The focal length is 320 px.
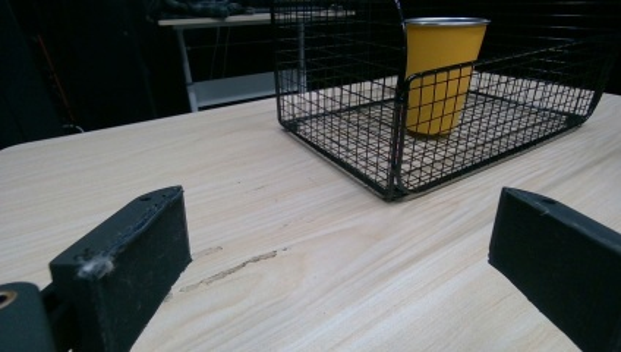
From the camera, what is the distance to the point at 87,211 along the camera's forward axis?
0.846ft

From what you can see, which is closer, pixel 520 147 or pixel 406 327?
pixel 406 327

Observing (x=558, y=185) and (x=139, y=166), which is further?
(x=139, y=166)

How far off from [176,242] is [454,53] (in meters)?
0.322

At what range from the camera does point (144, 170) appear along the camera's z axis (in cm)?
31.6

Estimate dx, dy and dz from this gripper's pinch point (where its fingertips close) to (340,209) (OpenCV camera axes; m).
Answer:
(0.014, 0.018, 0.138)

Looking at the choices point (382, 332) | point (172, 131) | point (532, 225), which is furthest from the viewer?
point (172, 131)

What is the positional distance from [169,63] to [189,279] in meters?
1.679

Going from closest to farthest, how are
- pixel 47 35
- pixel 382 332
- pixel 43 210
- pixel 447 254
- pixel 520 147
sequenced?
1. pixel 382 332
2. pixel 447 254
3. pixel 43 210
4. pixel 520 147
5. pixel 47 35

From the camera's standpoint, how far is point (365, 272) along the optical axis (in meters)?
0.194

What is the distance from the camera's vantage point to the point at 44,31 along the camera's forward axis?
1408 millimetres

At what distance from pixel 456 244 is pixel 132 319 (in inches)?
7.85

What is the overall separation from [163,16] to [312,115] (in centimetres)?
137.7

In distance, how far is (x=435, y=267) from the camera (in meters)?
0.194

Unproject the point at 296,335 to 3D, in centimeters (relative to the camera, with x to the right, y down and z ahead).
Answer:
(-0.7, 8.0, 15.9)

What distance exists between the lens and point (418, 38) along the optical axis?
319 millimetres

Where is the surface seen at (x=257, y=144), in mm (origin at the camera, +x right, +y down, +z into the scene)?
(-62, -36, 366)

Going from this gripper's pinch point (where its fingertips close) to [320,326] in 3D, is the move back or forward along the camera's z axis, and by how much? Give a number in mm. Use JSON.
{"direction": "forward", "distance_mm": 49}

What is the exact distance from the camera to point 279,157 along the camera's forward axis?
33.4 centimetres

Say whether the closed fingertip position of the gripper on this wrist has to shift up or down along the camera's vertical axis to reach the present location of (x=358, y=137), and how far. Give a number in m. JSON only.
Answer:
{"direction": "up", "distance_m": 0.050}

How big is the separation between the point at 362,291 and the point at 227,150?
232mm

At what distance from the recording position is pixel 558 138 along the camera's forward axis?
35.7cm

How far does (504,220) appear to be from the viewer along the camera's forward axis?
0.247ft

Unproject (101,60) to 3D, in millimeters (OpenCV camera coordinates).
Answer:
(-972, -537, 1467)

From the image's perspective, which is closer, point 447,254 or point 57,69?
point 447,254

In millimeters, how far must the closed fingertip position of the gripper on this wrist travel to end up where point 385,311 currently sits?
90

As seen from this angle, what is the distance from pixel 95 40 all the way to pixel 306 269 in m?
1.707
